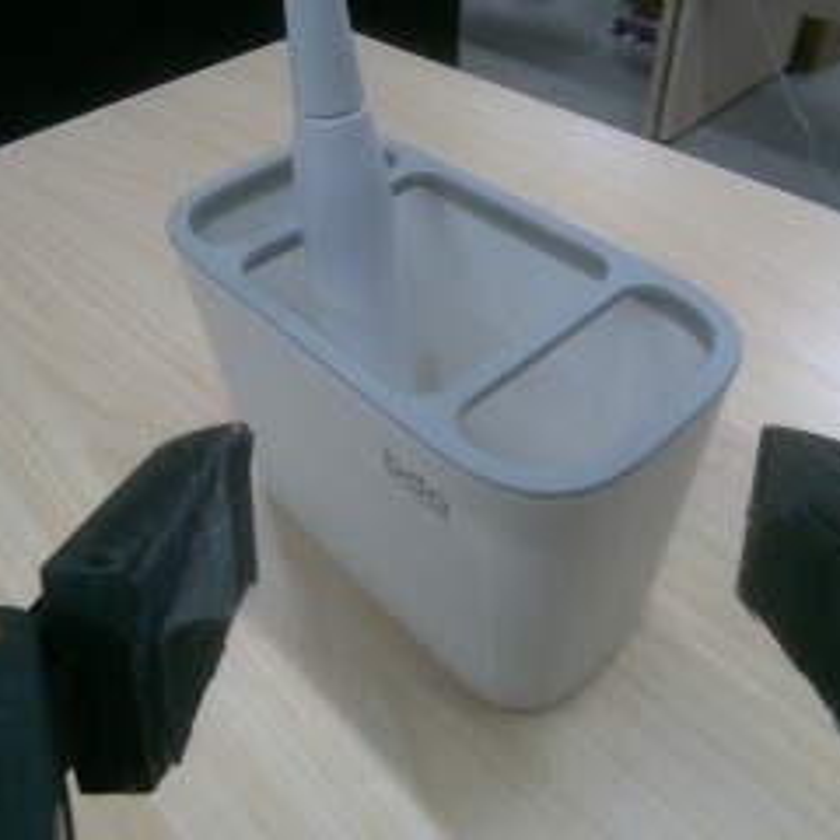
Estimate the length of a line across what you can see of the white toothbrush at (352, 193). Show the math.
Physical size ~ 2.1 cm
Edge pixels: (300, 200), (390, 188)
Apparent size = sqrt((390 - 300)**2 + (200 - 188)**2) = 91 px
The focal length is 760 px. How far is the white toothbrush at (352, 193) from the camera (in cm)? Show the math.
Distance = focal length * physical size / apparent size = 760 * 2.1 / 91 = 17.5 cm
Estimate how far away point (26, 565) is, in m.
0.266
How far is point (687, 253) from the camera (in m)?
0.376
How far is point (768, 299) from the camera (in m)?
0.351
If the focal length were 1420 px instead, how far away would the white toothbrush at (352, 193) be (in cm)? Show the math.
Distance = focal length * physical size / apparent size = 1420 * 2.1 / 91 = 32.8 cm
